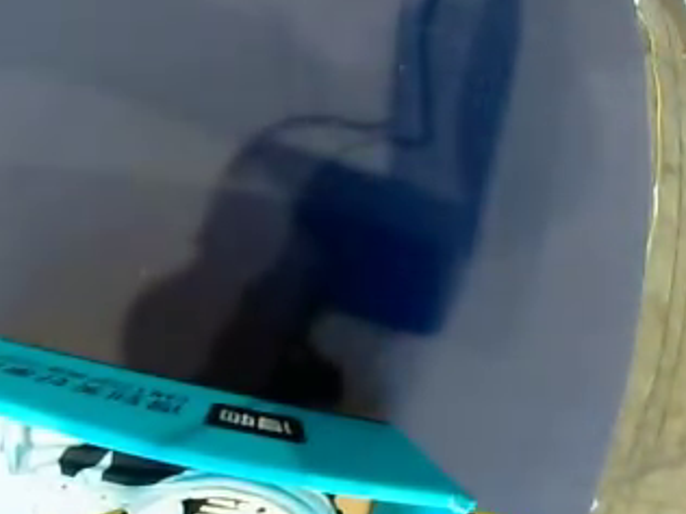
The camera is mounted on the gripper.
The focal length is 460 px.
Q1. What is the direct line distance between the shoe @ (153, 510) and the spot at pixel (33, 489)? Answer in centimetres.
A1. Roughly 8.5 centimetres.

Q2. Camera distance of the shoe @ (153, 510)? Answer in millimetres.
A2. Roughly 196 millimetres.

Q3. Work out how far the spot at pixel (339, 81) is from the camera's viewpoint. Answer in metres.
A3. Roughly 0.353 metres.

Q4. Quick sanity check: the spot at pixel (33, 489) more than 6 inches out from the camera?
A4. Yes.

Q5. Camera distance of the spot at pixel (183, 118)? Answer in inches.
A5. Roughly 13.0 inches.

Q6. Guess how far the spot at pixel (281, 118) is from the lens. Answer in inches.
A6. Roughly 13.5 inches.

